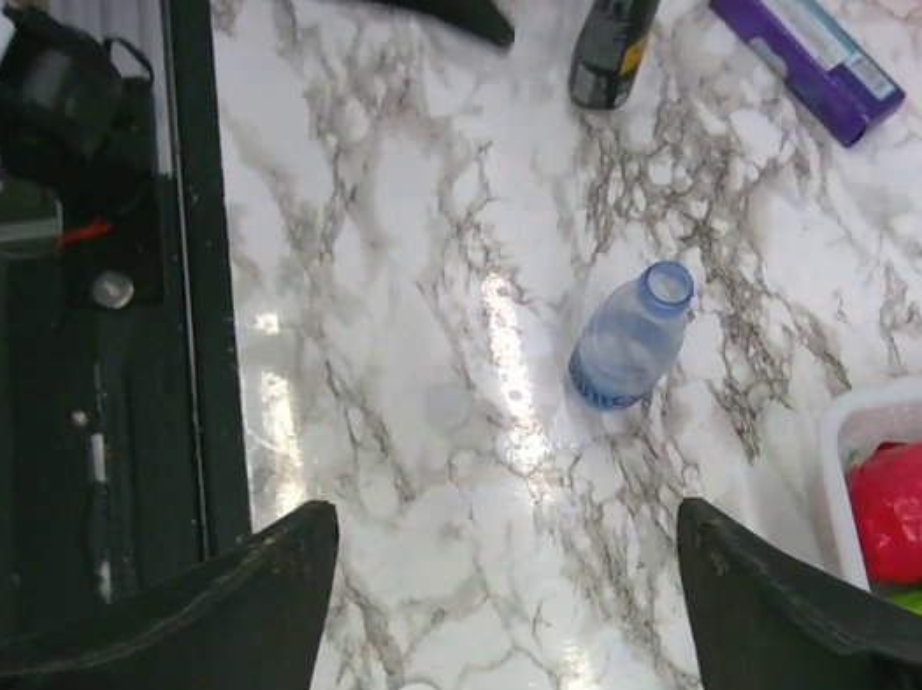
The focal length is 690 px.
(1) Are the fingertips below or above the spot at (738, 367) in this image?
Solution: below
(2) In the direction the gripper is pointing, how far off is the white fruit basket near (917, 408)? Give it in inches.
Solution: ~8.7 inches
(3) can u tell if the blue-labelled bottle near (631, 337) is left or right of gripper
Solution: right
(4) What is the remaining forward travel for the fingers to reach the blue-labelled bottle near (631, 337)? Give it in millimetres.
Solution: ~226 millimetres
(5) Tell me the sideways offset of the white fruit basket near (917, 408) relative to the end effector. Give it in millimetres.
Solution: right: 264 millimetres
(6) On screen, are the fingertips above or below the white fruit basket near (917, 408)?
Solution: below
